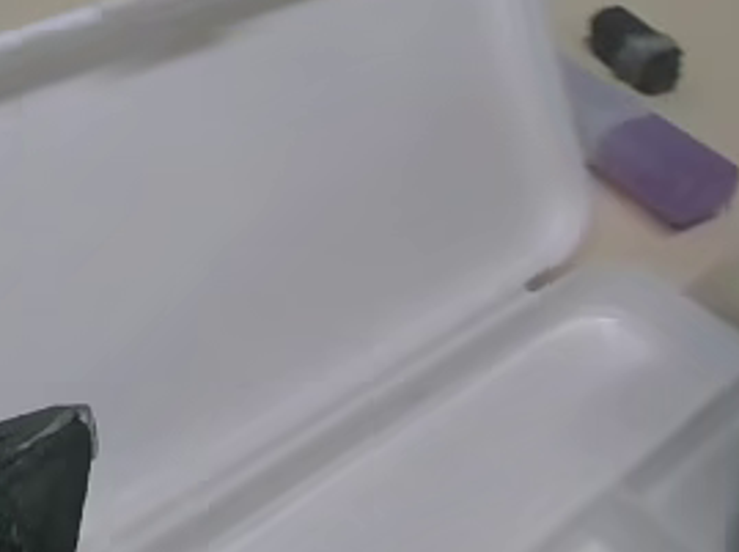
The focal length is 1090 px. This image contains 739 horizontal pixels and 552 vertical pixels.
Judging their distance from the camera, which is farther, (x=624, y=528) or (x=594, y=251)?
(x=594, y=251)

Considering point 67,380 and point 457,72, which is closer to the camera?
point 67,380

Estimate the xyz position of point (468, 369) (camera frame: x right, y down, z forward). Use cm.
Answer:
(2.4, 2.3, 26.5)

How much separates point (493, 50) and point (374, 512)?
115 millimetres

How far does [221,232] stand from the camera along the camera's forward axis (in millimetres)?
219

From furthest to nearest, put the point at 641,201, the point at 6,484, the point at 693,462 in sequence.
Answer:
the point at 641,201
the point at 693,462
the point at 6,484

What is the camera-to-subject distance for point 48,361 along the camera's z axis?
0.645 feet

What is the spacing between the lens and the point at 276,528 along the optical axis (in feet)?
0.74

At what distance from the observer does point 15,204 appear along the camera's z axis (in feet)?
0.63

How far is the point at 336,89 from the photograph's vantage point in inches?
9.31

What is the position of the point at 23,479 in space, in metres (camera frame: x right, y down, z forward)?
(-0.027, 0.016, 0.085)

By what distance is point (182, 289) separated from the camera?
21.4cm

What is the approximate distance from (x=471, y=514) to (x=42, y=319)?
10.0cm

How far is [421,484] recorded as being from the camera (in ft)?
0.78

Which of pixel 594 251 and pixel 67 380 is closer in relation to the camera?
pixel 67 380

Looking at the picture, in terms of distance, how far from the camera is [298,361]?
234mm

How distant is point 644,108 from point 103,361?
24.2 centimetres

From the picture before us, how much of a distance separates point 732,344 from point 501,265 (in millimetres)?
65

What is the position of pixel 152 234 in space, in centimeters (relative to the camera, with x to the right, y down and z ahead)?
(-4.2, -0.8, 20.9)

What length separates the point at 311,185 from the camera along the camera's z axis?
0.765ft

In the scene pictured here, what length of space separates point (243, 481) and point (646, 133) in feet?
0.60

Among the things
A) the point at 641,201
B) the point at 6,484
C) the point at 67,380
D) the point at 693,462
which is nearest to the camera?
the point at 6,484

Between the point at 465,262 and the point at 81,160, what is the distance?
4.04 inches
